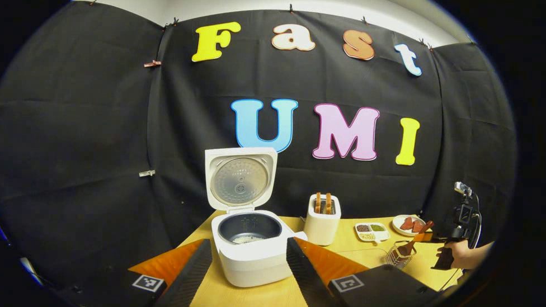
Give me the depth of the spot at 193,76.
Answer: 83.7 cm, roughly.
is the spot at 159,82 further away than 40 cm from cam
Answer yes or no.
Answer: yes
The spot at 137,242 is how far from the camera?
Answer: 64.1 cm or so.
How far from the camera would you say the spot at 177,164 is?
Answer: Its depth is about 87.3 cm.
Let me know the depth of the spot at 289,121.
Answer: That's 84.6 cm.
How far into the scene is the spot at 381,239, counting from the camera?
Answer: Roughly 55.8 cm.
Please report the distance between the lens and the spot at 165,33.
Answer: Roughly 77.3 cm from the viewpoint.
